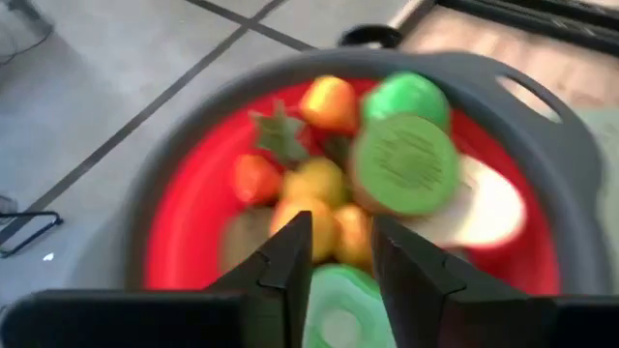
What is the distance between the camera and the green kiwi slice at column 404, row 165?
=> 13.7cm
Need the farther of the spot at pixel column 117, row 59 and the spot at pixel column 285, row 321 from the camera.
=> The spot at pixel column 117, row 59
The spot at pixel column 454, row 182 nearer to the lens than the spot at pixel column 201, row 62? Reply YES or NO.
=> YES
